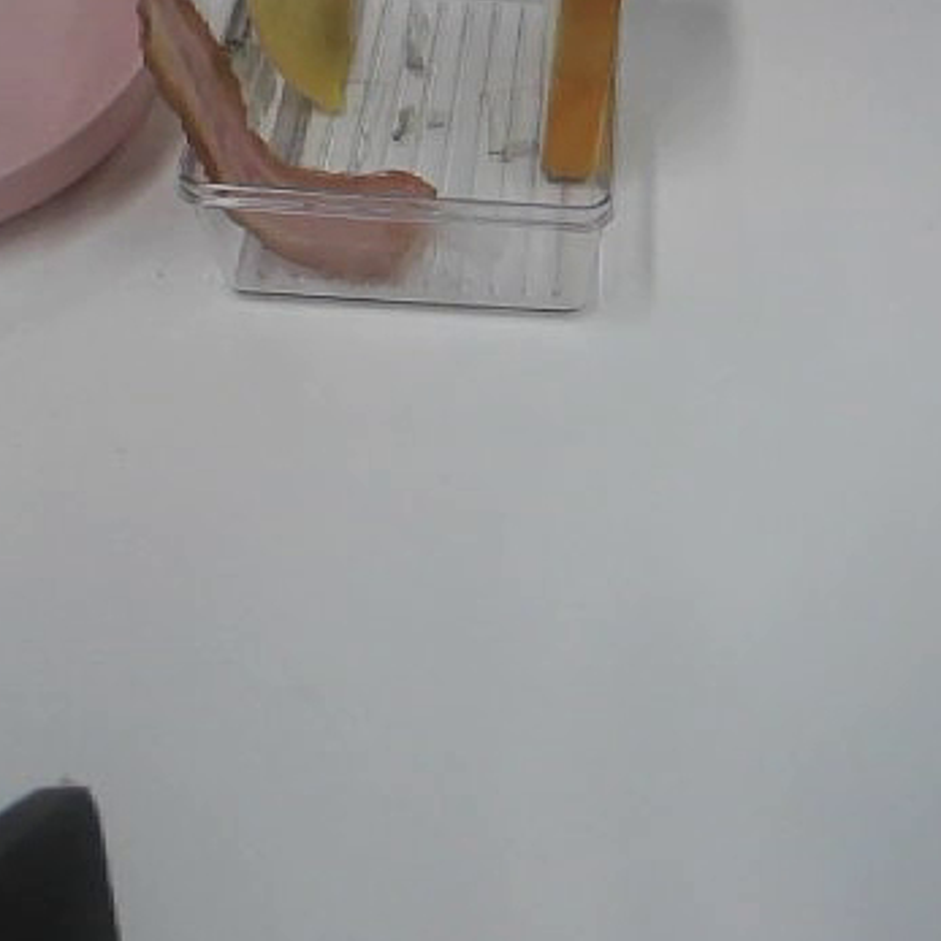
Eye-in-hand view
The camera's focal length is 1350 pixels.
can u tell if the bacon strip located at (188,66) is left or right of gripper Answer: Left.
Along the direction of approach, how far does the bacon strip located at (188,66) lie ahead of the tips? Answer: 33.2 centimetres.
